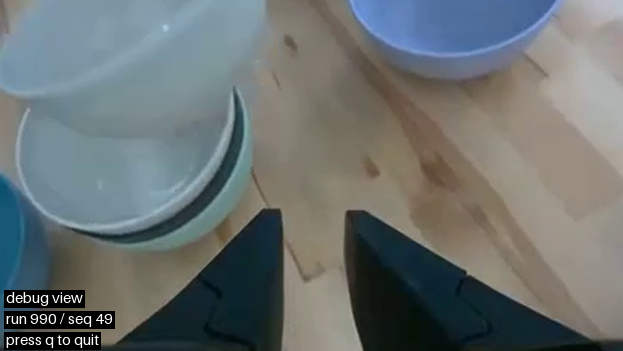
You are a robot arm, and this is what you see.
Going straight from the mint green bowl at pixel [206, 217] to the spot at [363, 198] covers 0.115 metres.
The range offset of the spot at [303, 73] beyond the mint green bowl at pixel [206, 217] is 0.093 metres.
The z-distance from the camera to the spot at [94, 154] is 0.371 metres.
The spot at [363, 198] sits 0.390 metres from the camera.
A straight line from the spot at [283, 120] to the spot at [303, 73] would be 0.047 metres long.
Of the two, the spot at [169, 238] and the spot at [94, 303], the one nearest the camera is the spot at [169, 238].
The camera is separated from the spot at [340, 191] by 0.396 metres.
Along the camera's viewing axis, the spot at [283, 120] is 0.433 metres out.
